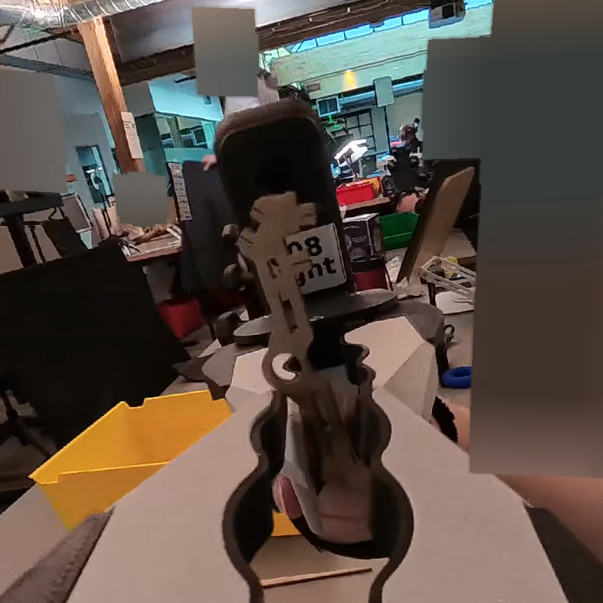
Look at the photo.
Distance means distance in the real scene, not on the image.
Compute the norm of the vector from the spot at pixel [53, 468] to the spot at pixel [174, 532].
Around 62.5 cm

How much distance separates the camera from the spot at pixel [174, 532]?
Around 8.6 cm

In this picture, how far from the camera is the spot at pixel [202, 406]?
Around 77.8 cm

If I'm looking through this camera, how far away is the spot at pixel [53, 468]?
Around 63.9 cm

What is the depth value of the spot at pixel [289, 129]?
Around 26.4 cm

